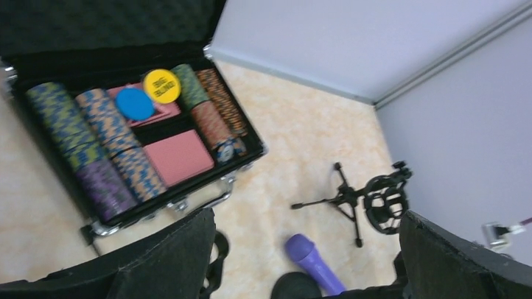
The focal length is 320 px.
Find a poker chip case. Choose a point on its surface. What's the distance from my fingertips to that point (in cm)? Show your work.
Where the fingertips would meet: pixel (303, 218), depth ≈ 14.9 cm
Poker chip case: pixel (84, 44), depth ≈ 40.3 cm
Forward = object depth - fingertip depth = 40.3 - 14.9 = 25.4 cm
Right of the fingertips ≈ -28.1 cm
Down from the fingertips ≈ -18.9 cm
Straight-line distance = √(forward² + right² + down²) = √(25.4² + (-28.1)² + (-18.9)²) = 42.3 cm
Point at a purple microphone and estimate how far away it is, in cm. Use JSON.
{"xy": [301, 250], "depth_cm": 53.8}
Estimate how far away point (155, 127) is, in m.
0.465
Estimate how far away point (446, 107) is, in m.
0.911
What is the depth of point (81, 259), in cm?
36.2
